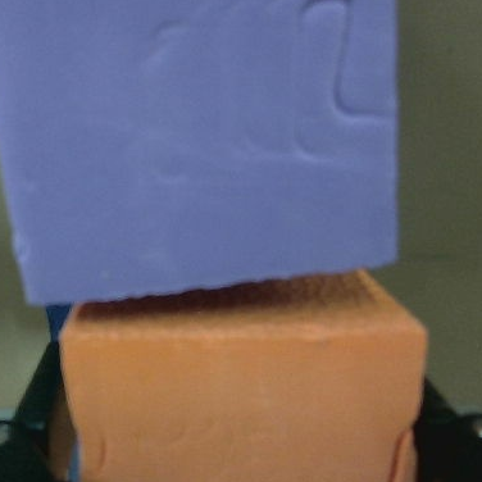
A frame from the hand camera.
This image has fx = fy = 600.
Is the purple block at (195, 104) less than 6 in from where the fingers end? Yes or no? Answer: Yes.
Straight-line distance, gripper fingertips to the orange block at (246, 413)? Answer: 6.1 cm.
